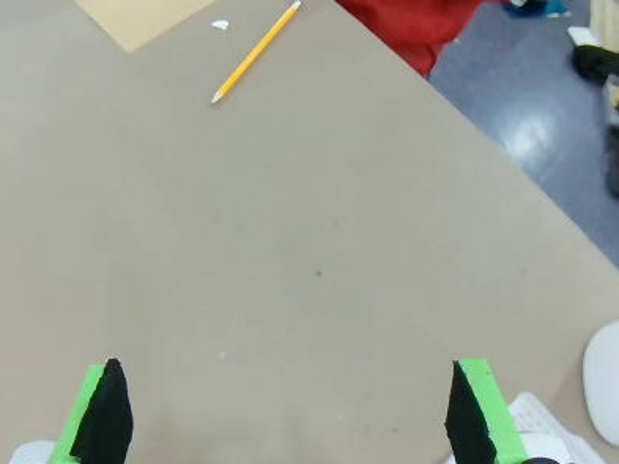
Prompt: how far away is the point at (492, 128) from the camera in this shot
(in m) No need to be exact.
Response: 1.76 meters

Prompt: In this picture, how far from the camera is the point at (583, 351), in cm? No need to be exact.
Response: 53 centimeters

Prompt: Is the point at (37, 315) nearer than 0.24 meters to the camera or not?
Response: Nope

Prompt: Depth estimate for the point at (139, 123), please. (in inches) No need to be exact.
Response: 21 inches

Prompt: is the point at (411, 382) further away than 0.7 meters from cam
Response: Nope

